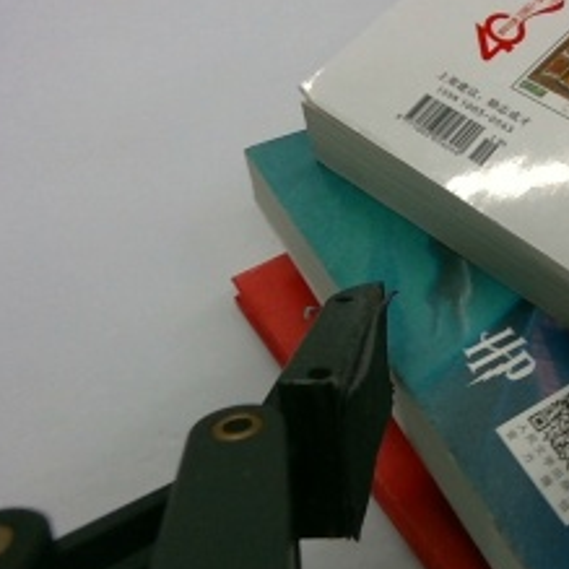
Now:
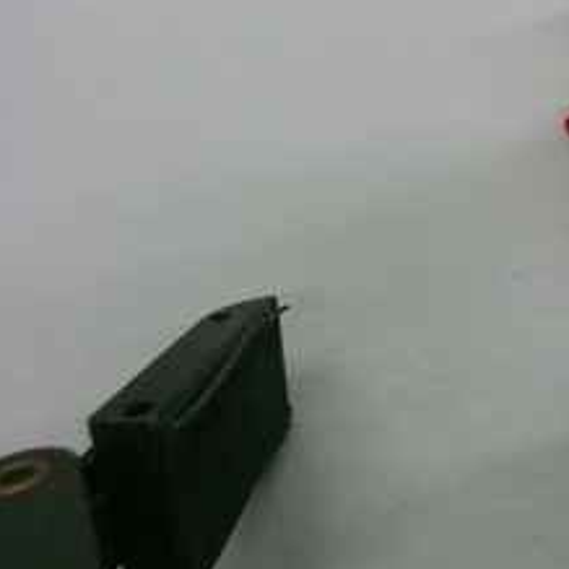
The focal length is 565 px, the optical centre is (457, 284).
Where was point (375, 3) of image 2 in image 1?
[92, 207]
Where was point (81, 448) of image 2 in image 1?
on the gripper
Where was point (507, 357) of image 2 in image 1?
hidden
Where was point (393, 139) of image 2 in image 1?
[88, 328]
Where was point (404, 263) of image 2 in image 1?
[79, 439]
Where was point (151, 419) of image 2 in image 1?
on the gripper
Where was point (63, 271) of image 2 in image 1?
out of view
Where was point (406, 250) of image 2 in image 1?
[83, 427]
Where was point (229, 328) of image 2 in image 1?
on the gripper
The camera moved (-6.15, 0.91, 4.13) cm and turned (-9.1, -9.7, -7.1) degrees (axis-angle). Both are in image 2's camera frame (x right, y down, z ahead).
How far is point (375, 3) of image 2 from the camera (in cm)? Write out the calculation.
Same point in image 1: (92, 207)
Lens distortion: small
With the camera's turn undone = (92, 207) rotated by (9.1, 9.7, 7.1) degrees = (221, 86)
Parallax in x = 221 - 375 = -154 px
Pixels from centre = 221 - 457 = -236 px
Depth = (focal length * move right - pixels from centre * move ahead) / parallax = (565 * (-6.15) - (-236) * 4.13) / (-154) = (-3474.75 - (-974.68)) / (-154) = -2500.07 / (-154) = 16.2 cm
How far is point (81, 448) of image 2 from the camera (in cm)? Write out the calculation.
Same point in image 1: it moves with the camera, so can't triangulate
Depth ≈ 9.8 cm
